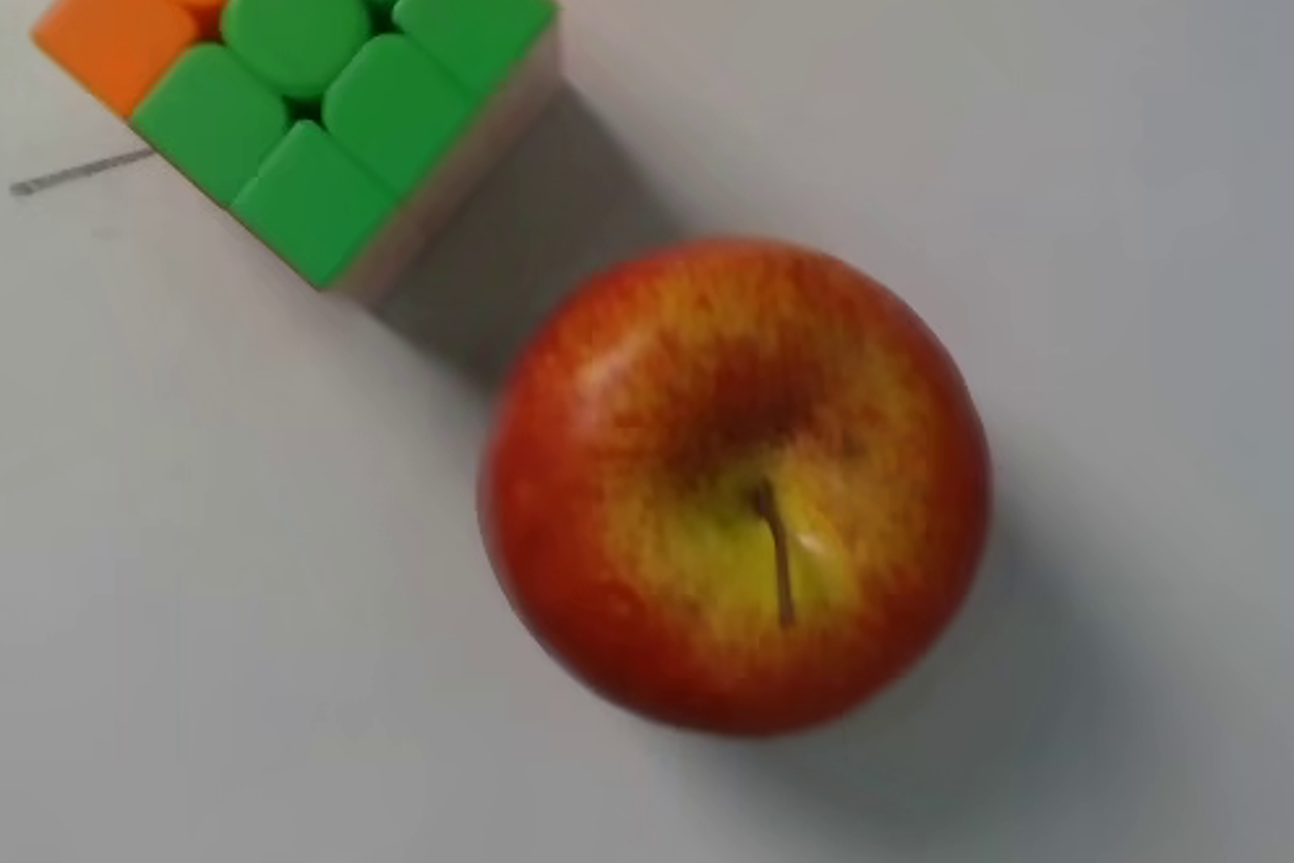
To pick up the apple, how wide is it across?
7.1 centimetres

